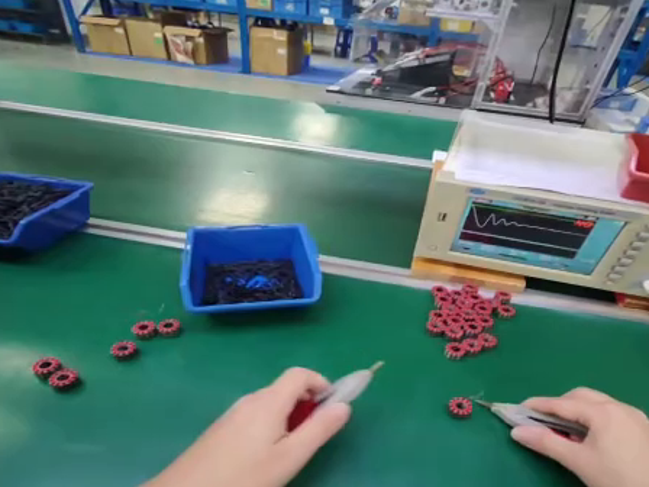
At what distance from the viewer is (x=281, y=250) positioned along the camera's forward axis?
0.528 meters

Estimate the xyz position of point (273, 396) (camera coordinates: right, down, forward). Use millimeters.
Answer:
(-31, 129, 297)

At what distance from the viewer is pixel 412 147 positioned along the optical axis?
1.439 metres

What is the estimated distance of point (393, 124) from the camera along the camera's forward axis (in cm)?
133.8

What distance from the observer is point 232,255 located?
52.0 centimetres

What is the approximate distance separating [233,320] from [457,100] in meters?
1.455

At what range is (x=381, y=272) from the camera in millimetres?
516

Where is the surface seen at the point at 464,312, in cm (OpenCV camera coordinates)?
(14.3, 9.3, 45.3)

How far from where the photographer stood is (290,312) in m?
0.460

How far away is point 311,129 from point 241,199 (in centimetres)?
364.3

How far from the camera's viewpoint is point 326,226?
67.75 inches

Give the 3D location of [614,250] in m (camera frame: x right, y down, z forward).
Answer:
(0.298, 0.010, 0.437)

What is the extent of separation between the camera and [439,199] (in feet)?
1.493

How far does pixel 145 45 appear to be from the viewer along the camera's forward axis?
4.807m
